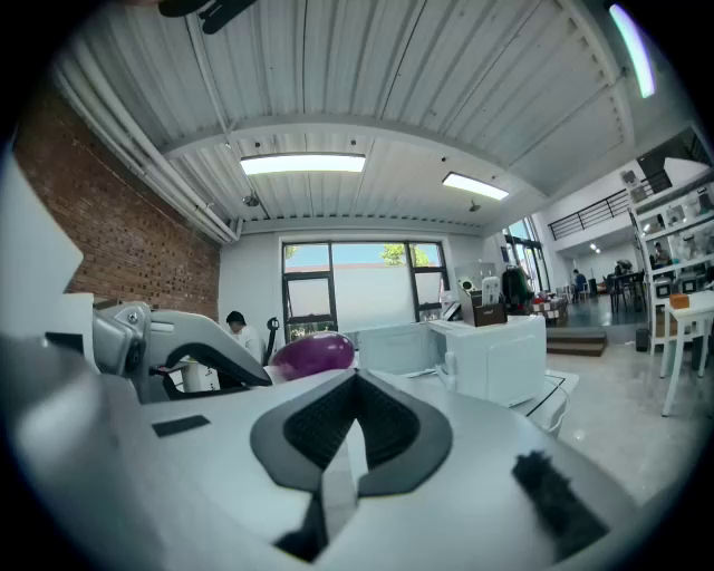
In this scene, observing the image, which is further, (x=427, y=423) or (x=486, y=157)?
(x=486, y=157)

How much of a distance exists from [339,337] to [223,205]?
10.118 ft

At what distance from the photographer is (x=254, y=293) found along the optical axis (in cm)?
254.4

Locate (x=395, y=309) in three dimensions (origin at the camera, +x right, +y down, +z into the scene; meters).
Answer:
(0.679, 0.422, 3.040)

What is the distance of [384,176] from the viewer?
6.330ft

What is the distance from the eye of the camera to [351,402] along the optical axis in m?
0.097

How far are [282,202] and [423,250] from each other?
2728 millimetres

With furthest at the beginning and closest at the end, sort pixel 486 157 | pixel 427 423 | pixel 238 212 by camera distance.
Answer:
pixel 238 212
pixel 486 157
pixel 427 423

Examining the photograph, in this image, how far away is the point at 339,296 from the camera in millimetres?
2946

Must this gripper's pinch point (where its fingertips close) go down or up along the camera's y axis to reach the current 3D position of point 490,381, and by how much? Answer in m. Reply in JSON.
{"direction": "down", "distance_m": 0.192}

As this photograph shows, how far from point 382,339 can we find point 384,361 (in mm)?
110

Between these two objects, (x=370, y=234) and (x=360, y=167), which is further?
(x=370, y=234)

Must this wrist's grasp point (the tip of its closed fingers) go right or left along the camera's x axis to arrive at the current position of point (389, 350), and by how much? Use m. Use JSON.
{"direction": "right", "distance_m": 0.156}

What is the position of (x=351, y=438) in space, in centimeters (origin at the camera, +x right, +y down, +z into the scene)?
(-1.8, 40.8, 35.9)

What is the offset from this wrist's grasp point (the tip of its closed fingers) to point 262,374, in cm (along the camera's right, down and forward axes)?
(-8.3, 2.9, 2.8)

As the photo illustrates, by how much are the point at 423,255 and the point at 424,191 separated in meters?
1.365

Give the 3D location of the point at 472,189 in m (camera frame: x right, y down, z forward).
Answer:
(1.378, -1.185, 1.637)

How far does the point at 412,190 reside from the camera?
2.181 m

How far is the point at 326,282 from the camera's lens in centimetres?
296.8

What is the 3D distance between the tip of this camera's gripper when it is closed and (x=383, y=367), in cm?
74.1

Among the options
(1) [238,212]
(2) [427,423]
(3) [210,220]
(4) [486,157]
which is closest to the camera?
(2) [427,423]

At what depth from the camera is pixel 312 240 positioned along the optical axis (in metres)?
2.932

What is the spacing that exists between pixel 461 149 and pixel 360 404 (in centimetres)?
215.6

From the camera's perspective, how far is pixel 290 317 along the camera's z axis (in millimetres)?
2775

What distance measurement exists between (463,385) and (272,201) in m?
2.871

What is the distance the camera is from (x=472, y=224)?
3.150 metres
